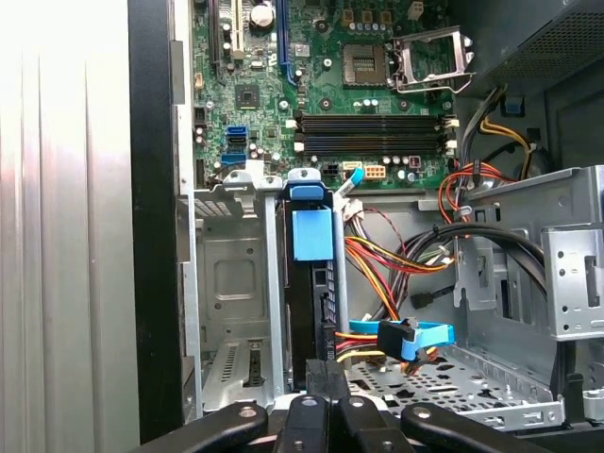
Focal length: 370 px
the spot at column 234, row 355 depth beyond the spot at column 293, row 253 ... 95 mm
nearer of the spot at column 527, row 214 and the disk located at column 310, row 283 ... the disk located at column 310, row 283
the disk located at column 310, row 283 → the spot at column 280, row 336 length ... 31 mm
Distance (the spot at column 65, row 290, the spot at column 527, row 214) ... 382 mm
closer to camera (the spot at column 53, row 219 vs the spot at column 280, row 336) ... the spot at column 280, row 336
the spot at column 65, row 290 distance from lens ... 327 mm
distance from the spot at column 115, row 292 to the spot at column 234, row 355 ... 128 mm
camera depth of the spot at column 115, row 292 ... 332 mm
